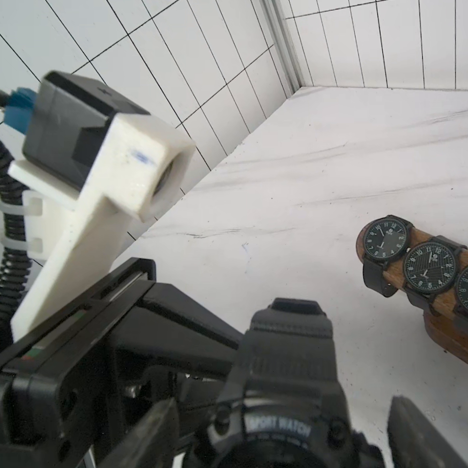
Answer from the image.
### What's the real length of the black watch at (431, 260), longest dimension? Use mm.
~56 millimeters

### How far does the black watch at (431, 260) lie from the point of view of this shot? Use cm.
~25.5 centimeters

